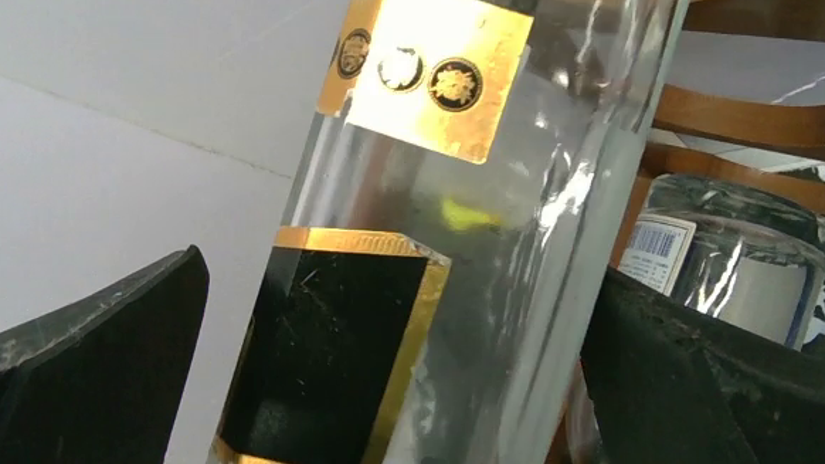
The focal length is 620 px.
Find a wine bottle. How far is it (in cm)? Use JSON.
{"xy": [502, 47], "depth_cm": 10.8}
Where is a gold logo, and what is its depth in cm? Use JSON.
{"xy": [455, 83], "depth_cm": 10.8}
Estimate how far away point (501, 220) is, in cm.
10.8
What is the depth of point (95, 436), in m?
0.096
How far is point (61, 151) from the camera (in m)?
0.338
